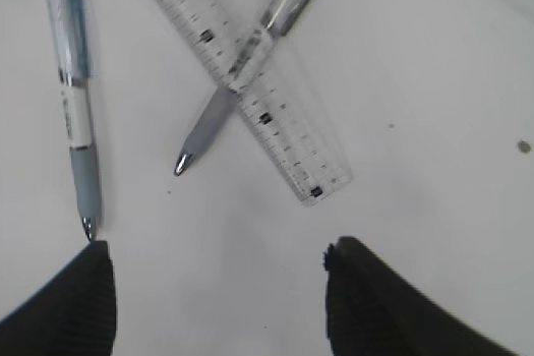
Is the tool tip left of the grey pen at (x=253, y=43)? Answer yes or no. yes
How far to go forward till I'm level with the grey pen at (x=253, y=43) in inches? 5.5 inches
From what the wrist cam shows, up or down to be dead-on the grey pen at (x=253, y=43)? up
